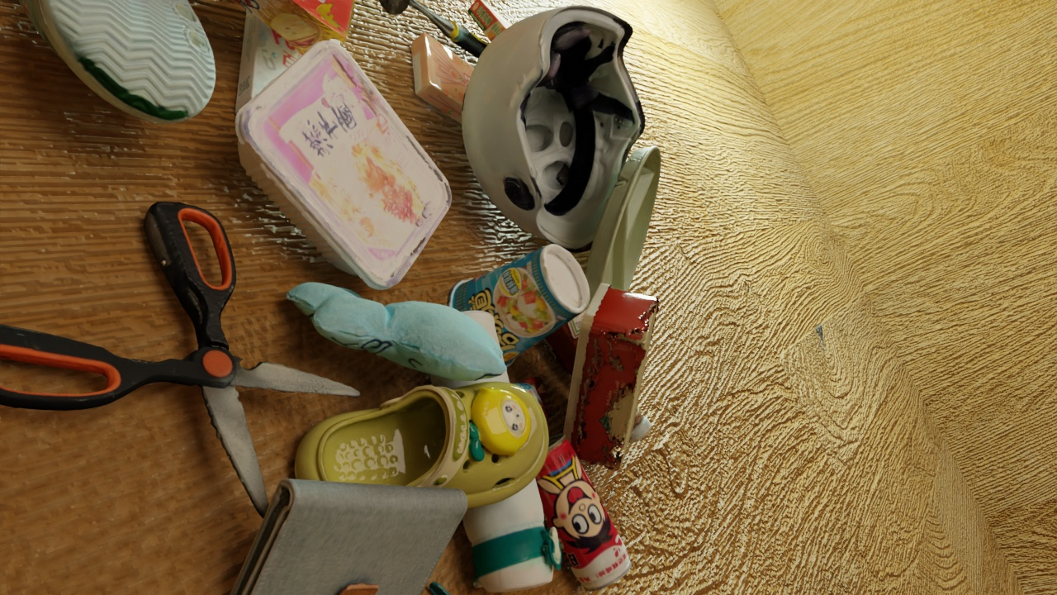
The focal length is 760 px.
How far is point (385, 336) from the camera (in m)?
0.546
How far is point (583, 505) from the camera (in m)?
0.662
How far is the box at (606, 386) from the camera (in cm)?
73.3
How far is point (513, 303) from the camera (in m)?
0.673
